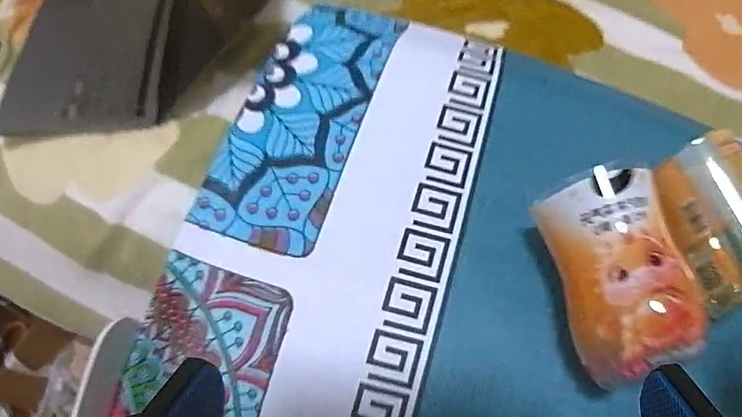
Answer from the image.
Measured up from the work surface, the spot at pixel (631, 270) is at 55 millimeters.
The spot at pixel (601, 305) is 45 millimeters above the work surface.
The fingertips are 82 millimeters off the work surface.
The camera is 214 millimeters above the work surface.
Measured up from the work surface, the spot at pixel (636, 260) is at 55 millimeters.
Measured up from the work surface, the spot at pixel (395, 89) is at 0 millimeters.
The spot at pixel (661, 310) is 57 millimeters above the work surface.
